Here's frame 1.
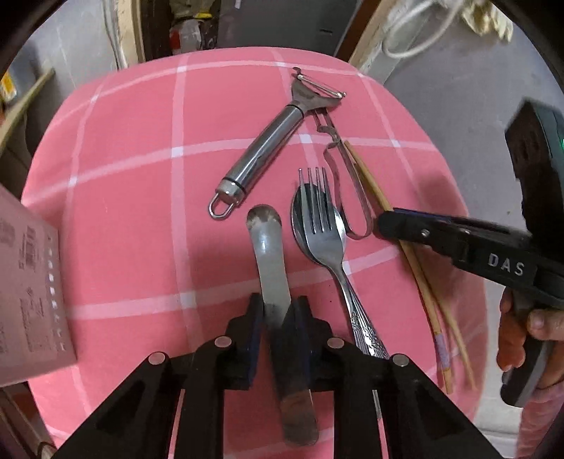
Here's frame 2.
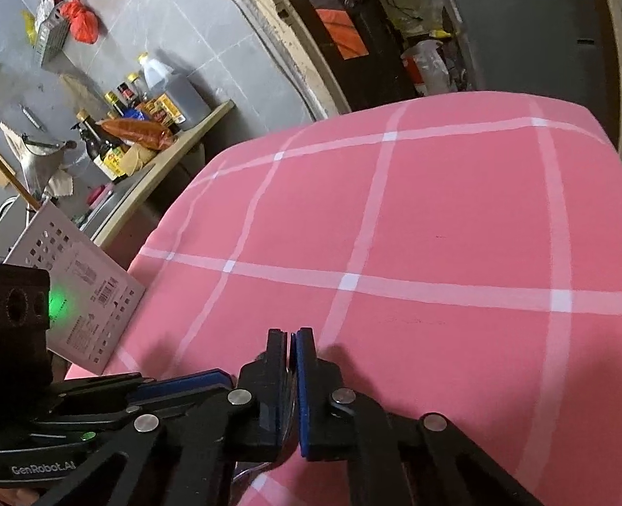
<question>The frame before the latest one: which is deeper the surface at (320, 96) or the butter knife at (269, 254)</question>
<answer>surface at (320, 96)</answer>
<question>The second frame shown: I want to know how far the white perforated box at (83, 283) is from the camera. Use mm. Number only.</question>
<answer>207</answer>
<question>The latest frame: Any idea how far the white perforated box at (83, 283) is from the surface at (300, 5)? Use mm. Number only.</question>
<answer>667</answer>
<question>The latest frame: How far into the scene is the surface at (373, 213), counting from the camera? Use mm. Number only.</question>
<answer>163</answer>
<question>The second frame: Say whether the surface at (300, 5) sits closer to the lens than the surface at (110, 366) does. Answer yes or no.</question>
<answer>No.</answer>
